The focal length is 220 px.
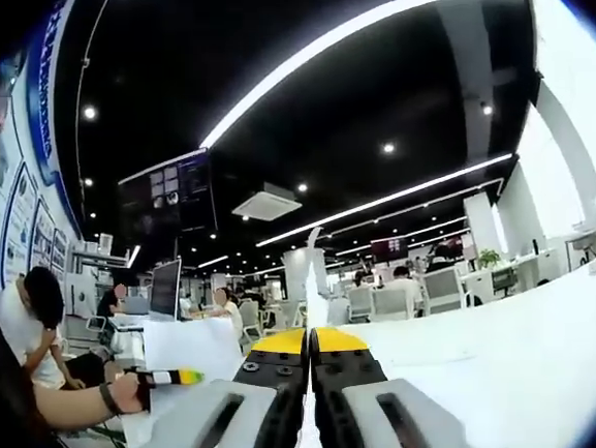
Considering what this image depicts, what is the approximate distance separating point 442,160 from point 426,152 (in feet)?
1.772

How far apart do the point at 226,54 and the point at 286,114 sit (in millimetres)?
1099

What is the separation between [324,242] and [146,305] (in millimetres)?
4346

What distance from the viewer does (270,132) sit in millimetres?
2724

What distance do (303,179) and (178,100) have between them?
8.109 feet

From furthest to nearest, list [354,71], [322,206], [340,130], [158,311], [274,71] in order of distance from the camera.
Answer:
[322,206], [340,130], [354,71], [274,71], [158,311]

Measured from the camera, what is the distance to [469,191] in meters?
4.471

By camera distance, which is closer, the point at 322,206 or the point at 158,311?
the point at 158,311

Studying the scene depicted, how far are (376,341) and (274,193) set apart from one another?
307.0 centimetres

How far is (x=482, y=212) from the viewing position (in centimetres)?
414.3

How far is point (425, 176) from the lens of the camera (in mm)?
3888

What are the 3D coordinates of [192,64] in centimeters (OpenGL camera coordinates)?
(-109.6, 162.5, -158.3)

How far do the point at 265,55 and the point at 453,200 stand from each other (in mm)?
5754

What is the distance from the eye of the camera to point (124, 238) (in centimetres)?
87.9

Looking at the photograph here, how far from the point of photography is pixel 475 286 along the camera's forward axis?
2.114 m

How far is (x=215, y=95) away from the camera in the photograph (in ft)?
6.663

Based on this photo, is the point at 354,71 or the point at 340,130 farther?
the point at 340,130

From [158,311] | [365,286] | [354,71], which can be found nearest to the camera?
[158,311]

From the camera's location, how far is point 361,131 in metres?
2.815

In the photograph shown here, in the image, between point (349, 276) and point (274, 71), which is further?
point (349, 276)

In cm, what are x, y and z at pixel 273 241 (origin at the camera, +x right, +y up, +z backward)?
(-62.7, -44.1, -547.1)

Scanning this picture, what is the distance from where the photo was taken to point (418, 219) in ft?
18.189

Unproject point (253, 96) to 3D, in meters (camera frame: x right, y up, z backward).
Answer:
(-0.403, 1.120, -1.659)
